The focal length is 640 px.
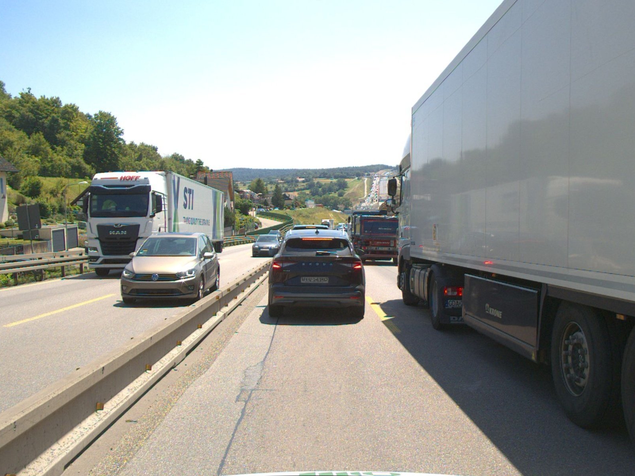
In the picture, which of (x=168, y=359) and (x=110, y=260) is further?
(x=110, y=260)

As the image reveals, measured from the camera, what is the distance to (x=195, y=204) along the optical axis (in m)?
31.0

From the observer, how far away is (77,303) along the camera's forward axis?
1466cm

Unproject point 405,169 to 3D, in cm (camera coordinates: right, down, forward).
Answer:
(206, -154, 1507)

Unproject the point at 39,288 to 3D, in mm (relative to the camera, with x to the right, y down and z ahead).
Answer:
(-8081, 1407, 18628)

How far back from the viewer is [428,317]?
12171 millimetres

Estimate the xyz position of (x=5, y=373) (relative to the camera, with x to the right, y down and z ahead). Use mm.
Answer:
(-3445, 1422, 7067)

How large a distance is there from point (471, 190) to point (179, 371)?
14.0 ft

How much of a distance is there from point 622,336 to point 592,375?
0.69 meters

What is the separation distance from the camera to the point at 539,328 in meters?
5.92

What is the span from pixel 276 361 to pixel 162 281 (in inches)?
297

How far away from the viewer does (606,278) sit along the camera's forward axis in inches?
183

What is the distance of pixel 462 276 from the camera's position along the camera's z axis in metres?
9.96

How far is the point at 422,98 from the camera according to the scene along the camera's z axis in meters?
11.9

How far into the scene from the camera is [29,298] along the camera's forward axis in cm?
1573

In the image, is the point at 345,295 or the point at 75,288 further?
the point at 75,288

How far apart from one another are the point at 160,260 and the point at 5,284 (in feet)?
28.6

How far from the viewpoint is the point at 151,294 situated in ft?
49.4

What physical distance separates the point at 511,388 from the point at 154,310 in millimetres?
8514

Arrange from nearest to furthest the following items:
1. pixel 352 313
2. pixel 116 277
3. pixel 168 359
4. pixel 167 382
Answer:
pixel 167 382 < pixel 168 359 < pixel 352 313 < pixel 116 277

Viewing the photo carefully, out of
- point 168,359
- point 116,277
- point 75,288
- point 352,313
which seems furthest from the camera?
point 116,277

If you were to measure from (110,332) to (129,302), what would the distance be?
457 cm

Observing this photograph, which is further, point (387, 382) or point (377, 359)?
point (377, 359)
